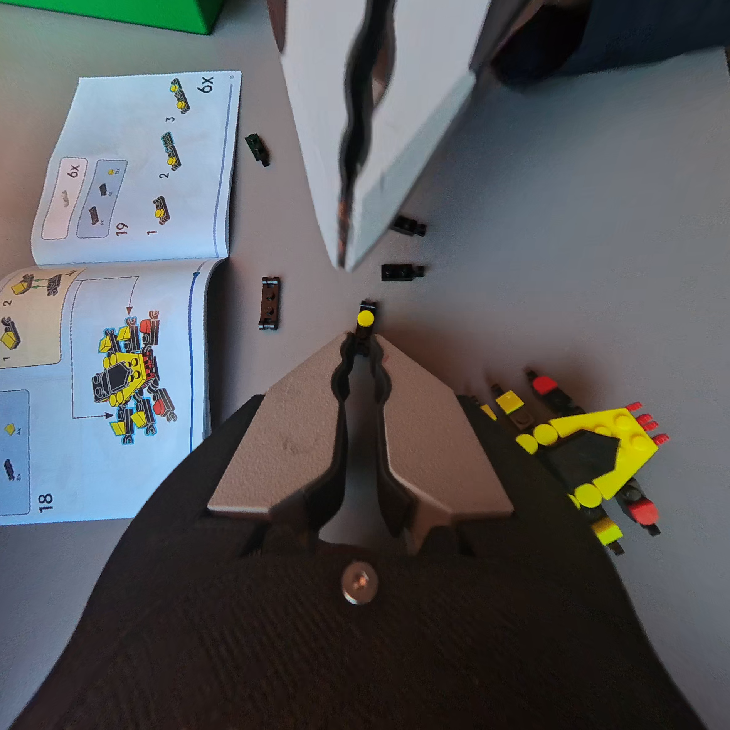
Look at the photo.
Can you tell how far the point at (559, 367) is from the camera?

approximately 0.152 meters

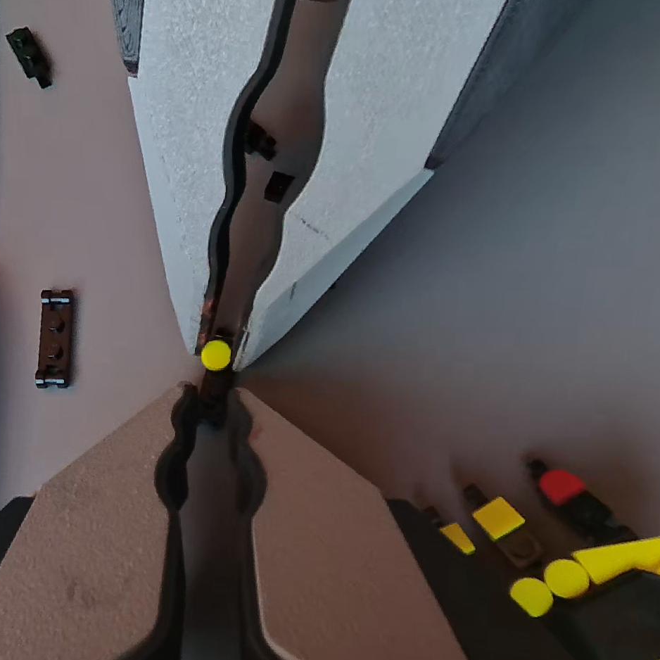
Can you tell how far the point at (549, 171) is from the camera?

approximately 0.202 meters

